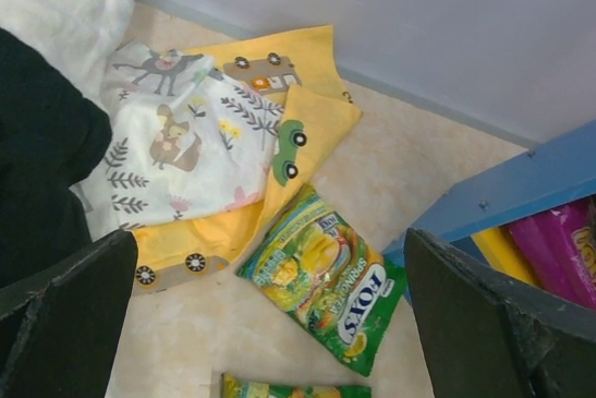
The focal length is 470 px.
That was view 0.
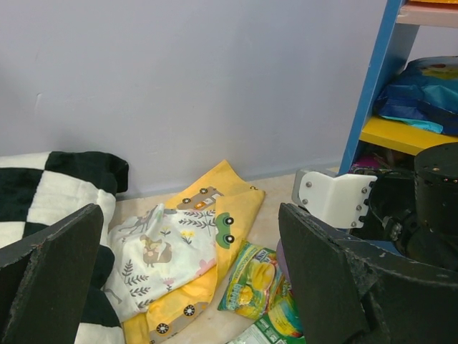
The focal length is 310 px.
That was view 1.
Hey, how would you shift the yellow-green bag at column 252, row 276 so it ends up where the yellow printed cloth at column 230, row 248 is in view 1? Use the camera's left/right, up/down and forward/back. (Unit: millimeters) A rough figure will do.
left 29; up 31; forward 61
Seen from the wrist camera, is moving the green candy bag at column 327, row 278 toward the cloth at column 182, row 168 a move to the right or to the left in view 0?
left
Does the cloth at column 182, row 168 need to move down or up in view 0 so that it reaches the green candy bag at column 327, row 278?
down
